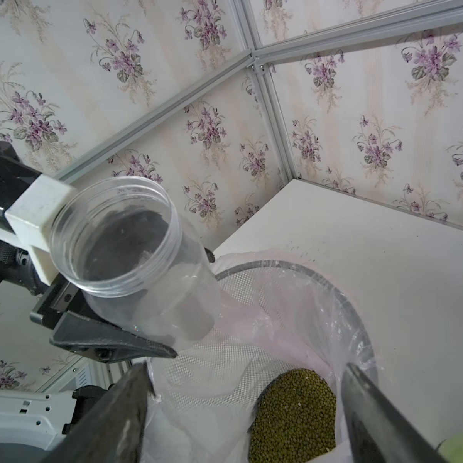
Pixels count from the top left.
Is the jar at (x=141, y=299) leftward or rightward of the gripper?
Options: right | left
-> left
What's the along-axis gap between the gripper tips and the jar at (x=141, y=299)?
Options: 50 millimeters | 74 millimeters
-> 50 millimeters
